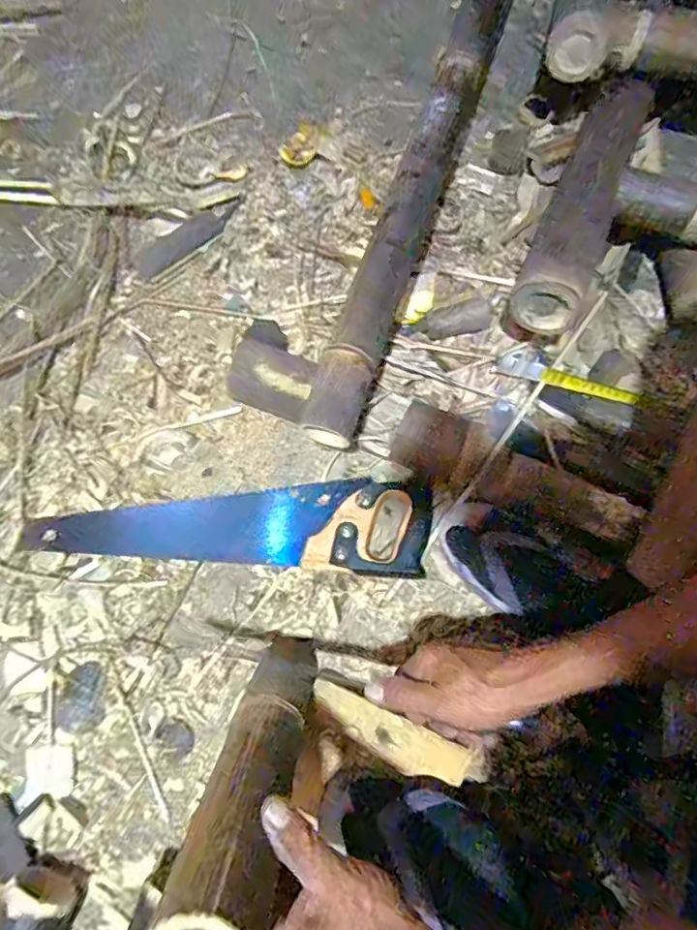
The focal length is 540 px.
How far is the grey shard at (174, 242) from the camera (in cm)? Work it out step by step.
Edges: (135, 271), (222, 217)
Physical size ~ 14.6 cm
Size in the image = sqrt((222 - 135)**2 + (271 - 217)**2) = 102 px
Distance = focal length * physical size / size in the image = 540 * 14.6 / 102 = 77.3 cm
